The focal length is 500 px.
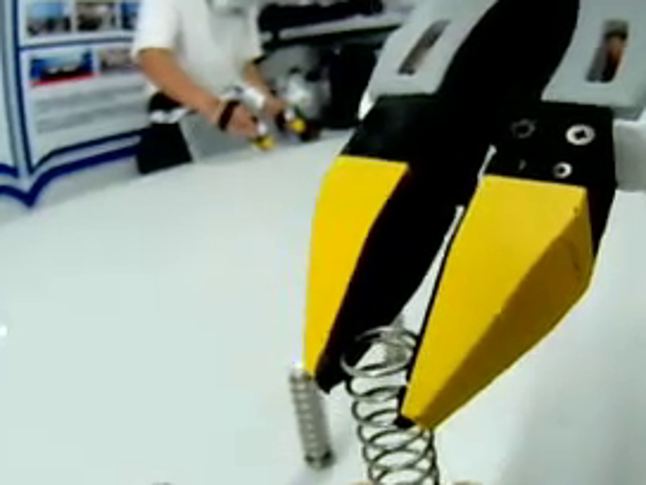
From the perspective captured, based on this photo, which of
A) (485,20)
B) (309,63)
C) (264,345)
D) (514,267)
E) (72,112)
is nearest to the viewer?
(514,267)

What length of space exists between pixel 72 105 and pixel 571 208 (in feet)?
8.75

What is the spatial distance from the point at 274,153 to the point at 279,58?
1.73 meters

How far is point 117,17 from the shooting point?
2407 millimetres

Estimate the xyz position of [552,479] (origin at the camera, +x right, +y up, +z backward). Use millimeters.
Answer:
(108, -116, -206)

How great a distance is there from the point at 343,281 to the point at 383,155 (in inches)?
1.16

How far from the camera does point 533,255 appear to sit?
0.08 m

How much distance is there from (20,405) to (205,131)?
1.32 meters

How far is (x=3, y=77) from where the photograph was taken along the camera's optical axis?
190.9cm

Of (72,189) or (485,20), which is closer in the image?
(485,20)

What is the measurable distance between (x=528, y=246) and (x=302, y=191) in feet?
2.70

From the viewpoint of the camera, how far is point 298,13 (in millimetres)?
2601

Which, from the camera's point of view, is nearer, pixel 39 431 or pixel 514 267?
pixel 514 267

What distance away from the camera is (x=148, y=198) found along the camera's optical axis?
39.12 inches

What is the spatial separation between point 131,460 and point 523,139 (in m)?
0.27

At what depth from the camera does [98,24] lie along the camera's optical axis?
231.1 centimetres

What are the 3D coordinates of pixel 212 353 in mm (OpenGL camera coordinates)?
(-85, -83, -371)

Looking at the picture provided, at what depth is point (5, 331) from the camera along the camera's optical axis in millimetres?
437

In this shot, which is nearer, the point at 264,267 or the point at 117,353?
the point at 117,353

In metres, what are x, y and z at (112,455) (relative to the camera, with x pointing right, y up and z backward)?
(-0.129, -0.123, -0.262)

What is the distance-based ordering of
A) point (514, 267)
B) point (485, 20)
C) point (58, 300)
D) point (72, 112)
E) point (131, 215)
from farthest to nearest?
1. point (72, 112)
2. point (131, 215)
3. point (58, 300)
4. point (485, 20)
5. point (514, 267)

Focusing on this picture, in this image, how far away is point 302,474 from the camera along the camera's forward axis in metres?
0.24

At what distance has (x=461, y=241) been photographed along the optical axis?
84mm
